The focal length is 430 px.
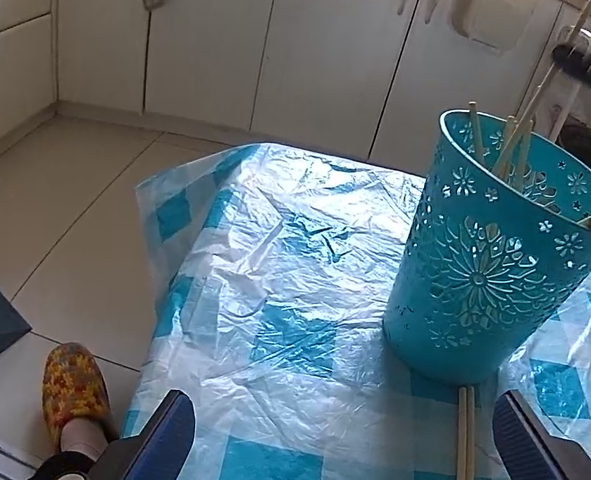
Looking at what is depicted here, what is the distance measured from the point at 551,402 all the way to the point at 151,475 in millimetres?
312

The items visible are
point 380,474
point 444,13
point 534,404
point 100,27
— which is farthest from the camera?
point 100,27

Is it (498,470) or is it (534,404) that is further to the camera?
(534,404)

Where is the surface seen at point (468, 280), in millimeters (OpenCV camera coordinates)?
(96, 22, 229)

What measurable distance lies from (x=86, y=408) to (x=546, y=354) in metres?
0.586

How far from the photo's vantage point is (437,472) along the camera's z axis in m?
0.227

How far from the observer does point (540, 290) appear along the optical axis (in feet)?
0.688

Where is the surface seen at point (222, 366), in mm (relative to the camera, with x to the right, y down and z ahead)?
(-47, 78, 261)

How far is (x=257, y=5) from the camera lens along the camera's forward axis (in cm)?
107.4

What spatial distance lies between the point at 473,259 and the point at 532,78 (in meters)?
1.082

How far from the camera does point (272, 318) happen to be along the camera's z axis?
0.995 feet

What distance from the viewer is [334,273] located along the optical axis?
352 mm

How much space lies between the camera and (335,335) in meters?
0.303

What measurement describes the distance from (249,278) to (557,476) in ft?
0.886

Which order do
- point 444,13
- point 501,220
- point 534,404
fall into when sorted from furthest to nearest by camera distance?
point 444,13 > point 534,404 > point 501,220

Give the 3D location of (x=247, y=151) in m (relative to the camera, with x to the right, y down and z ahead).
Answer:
(-0.054, -0.099, 0.477)

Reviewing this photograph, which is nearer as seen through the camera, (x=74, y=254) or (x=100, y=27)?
(x=74, y=254)

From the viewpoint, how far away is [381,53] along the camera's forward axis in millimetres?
1091

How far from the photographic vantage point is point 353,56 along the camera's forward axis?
1.114 metres

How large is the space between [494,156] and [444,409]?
18.2cm

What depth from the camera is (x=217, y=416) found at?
0.233 metres

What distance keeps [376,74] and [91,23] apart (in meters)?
0.908

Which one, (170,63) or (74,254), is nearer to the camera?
(74,254)
